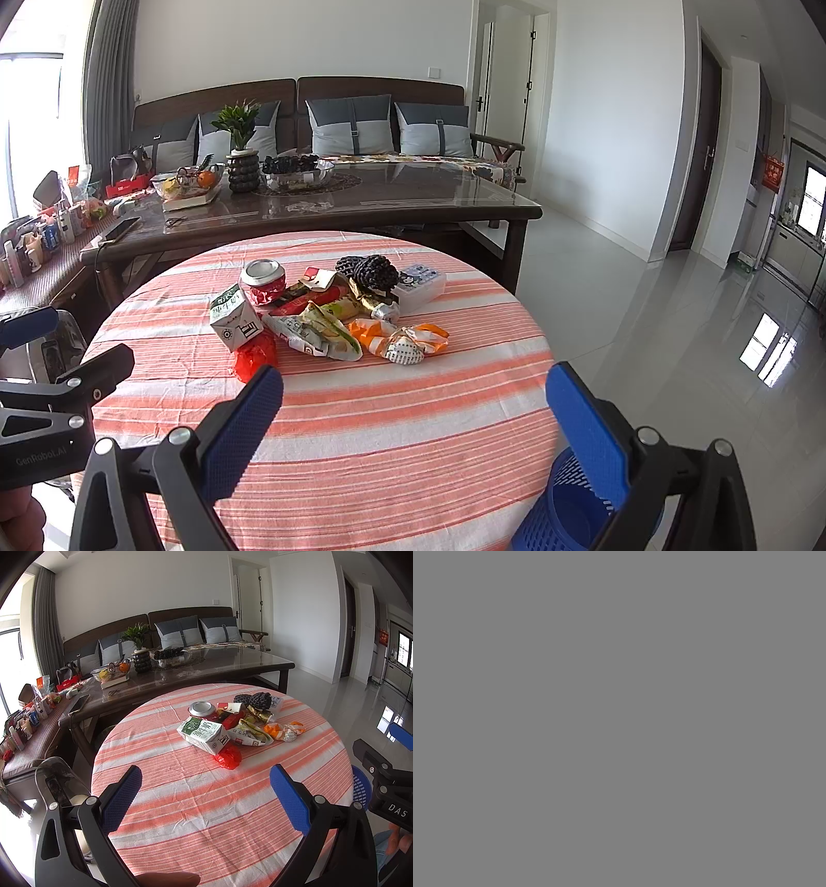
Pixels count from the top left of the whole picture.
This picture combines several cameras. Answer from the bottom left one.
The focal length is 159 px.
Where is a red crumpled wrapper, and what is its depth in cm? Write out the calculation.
Pixel: (228, 758)
Edge pixels: (222, 749), (237, 767)
Size in the image = √((237 − 222)² + (767 − 749)²) = 23 px
Actual size ≈ 4.4 cm
Distance from the camera = focal length × actual size ÷ size in the image = 159 × 4.4 ÷ 23 = 30.4 cm
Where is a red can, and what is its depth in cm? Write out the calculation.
Pixel: (203, 710)
Edge pixels: (189, 706), (217, 713)
Size in the image = √((217 − 189)² + (713 − 706)²) = 29 px
Actual size ≈ 7.3 cm
Distance from the camera = focal length × actual size ÷ size in the image = 159 × 7.3 ÷ 29 = 40.0 cm
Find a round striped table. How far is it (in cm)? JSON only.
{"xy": [207, 809], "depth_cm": 22.9}
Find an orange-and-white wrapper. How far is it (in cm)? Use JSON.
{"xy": [284, 731], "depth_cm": 33.1}
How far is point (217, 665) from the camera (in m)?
0.79
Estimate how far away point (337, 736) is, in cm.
33.3
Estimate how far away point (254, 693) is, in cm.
56.5
